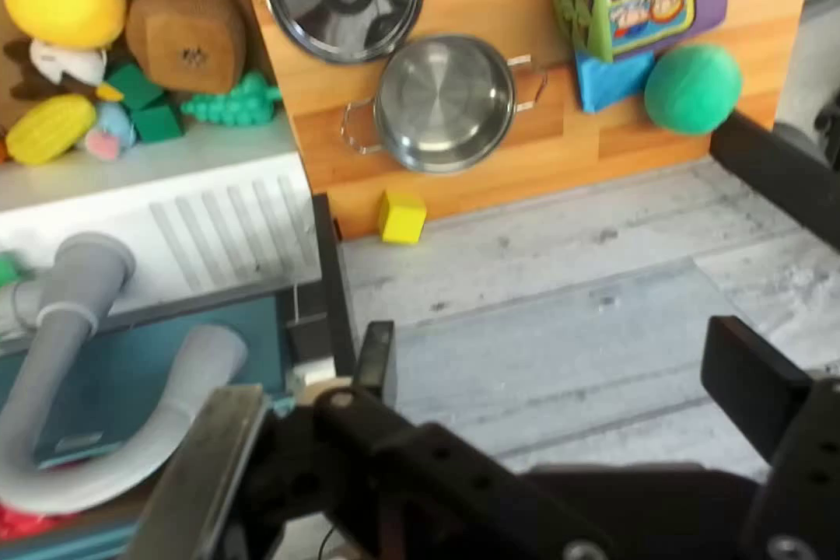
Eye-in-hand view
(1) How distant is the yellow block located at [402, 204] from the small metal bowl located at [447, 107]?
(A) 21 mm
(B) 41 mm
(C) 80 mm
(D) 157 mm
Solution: (C) 80 mm
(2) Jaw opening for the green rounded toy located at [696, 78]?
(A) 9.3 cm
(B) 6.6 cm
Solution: (B) 6.6 cm
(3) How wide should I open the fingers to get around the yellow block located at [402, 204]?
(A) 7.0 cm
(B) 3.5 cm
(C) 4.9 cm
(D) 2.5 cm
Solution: (B) 3.5 cm
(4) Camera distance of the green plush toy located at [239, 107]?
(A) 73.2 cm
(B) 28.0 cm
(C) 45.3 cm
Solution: (C) 45.3 cm
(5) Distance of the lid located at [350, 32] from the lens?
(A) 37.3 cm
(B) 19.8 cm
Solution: (A) 37.3 cm
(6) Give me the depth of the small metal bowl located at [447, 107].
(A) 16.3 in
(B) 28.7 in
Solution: (A) 16.3 in
